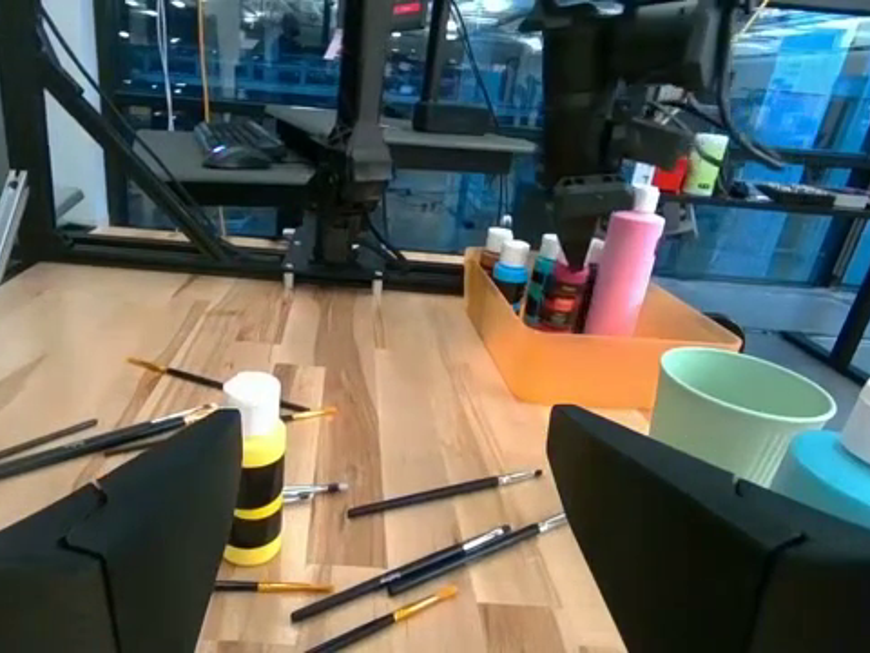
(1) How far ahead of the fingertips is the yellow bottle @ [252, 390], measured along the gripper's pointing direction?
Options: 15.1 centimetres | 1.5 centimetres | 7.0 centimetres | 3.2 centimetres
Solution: 15.1 centimetres
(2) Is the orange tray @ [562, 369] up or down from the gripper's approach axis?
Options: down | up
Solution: down
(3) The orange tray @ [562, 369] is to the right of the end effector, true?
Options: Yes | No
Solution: Yes
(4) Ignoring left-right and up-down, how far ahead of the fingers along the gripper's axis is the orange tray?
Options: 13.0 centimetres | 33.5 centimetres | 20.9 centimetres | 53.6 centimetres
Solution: 33.5 centimetres
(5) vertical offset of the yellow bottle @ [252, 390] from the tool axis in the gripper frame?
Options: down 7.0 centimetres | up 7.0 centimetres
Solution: down 7.0 centimetres
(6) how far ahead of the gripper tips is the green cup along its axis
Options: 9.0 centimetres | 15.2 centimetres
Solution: 15.2 centimetres
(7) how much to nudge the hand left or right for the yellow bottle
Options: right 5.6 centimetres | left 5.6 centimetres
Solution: left 5.6 centimetres
